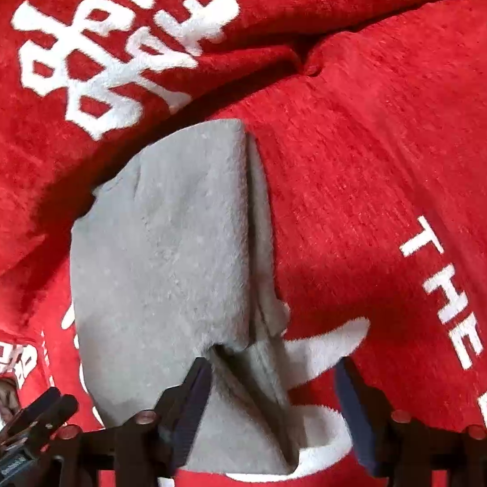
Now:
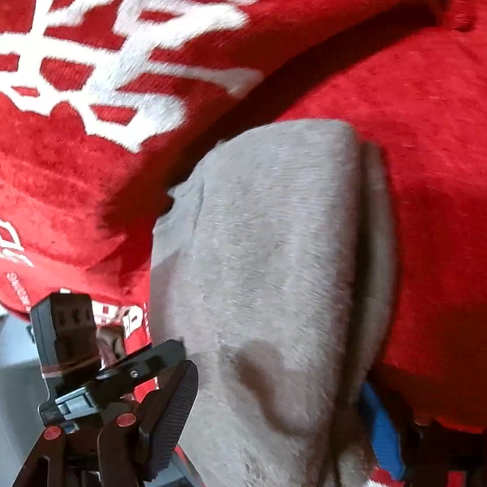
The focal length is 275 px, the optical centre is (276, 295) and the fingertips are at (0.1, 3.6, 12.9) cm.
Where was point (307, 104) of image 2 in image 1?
[212, 118]
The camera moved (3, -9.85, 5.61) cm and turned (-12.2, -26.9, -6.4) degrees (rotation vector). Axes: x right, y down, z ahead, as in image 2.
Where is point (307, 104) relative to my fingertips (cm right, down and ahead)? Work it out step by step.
Same point in image 1: (212, 118)
Lens distortion: too large to triangulate
Depth: about 11.2 cm
Right of the camera: about 1.6 cm
Down from the camera: about -9.5 cm
Offset = (right, down, depth) - fingertips = (1.6, -9.5, 11.2) - (0.1, 3.6, 12.9) = (1.5, -13.1, -1.7) cm
Between the fingers? no
